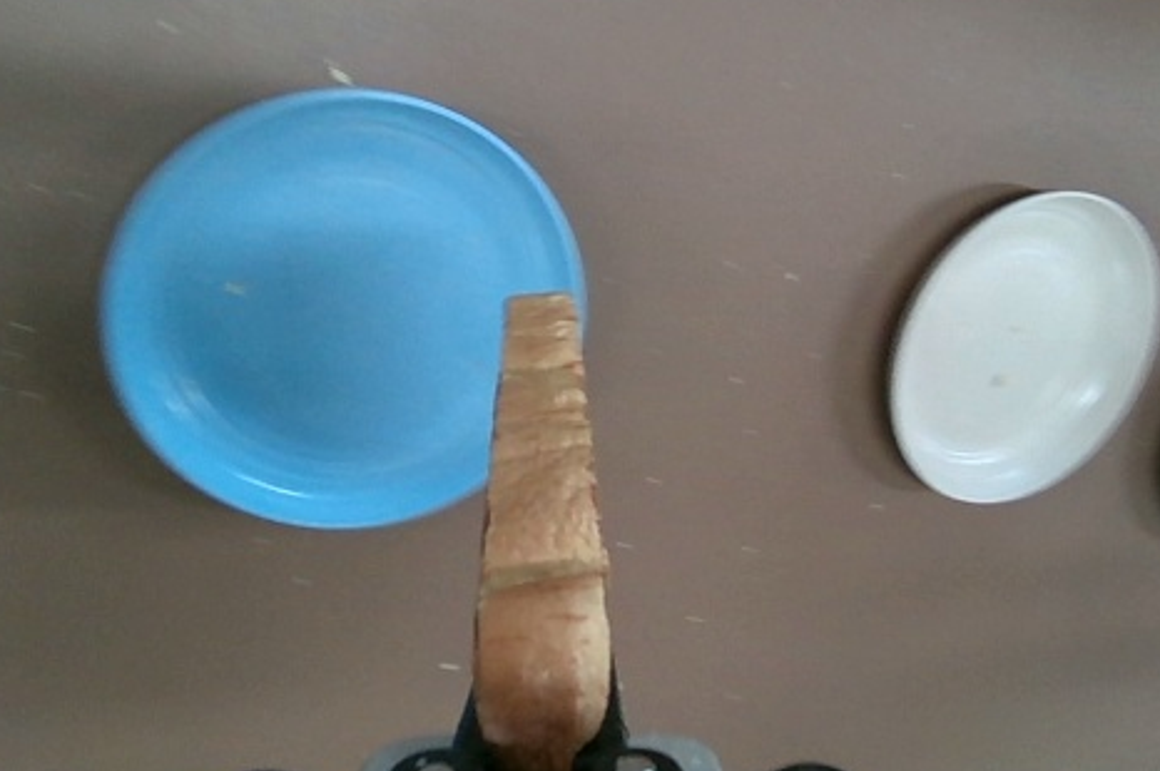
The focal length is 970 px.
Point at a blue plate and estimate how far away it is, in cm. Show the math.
Position in the image: (312, 272)
Edges: (218, 496), (444, 107)
Size in the image = √((444 − 218)² + (496 − 107)²) = 450 px
Physical size ≈ 19.5 cm
Depth = focal length × physical size ÷ size in the image = 970 × 19.5 ÷ 450 = 42.0 cm
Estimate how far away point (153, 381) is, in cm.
39.8
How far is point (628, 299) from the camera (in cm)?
48.9
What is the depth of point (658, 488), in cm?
53.6
